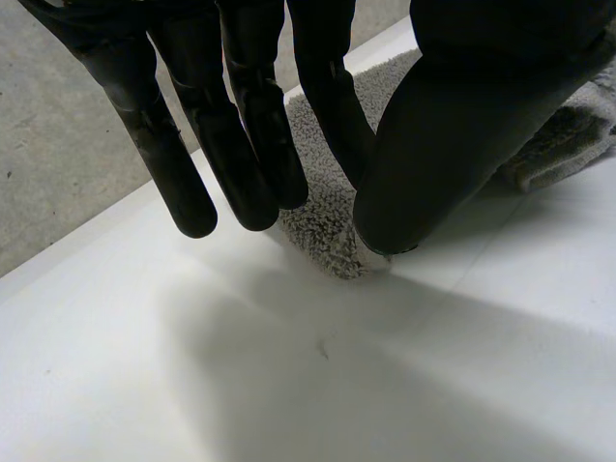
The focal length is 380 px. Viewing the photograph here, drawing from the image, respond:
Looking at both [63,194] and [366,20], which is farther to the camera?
[366,20]

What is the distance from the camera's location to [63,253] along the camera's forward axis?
16.08 inches

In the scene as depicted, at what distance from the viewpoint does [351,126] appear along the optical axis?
14.7 cm

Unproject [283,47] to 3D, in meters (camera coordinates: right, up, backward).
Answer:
(-0.043, 0.323, -0.670)

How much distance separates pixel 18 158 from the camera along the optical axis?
48.1cm

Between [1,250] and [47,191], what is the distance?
93 millimetres

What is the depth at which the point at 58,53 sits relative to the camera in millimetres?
486

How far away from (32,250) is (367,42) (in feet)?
2.272

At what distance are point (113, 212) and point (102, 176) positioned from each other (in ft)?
0.318

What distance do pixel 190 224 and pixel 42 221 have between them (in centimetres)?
49.7

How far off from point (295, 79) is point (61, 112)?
14.92 inches

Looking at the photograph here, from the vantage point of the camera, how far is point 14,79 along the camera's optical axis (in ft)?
1.529

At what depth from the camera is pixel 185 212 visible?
124 millimetres

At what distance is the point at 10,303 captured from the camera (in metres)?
0.333

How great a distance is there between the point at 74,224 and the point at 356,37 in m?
0.616

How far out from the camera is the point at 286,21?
0.666 m

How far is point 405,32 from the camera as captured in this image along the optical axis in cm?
69.6

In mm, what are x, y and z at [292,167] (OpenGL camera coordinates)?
(-6, 23, -138)

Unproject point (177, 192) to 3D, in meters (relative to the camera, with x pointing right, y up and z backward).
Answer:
(-0.042, 0.012, -0.122)
